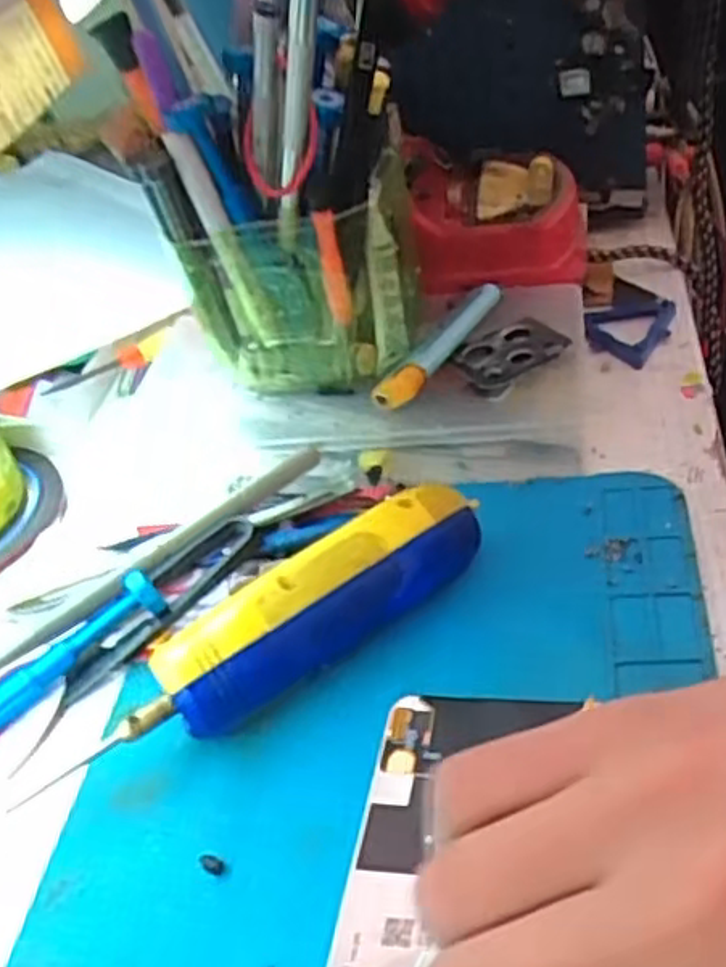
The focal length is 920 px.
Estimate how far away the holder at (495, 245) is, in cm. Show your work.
Edge pixels: (409, 217), (586, 217)
Real size ≈ 8.8 cm
Size in pixels = 586 − 409 = 177 px
Distance = focal length × real size / size in pixels = 920 × 8.8 / 177 = 45.7 cm
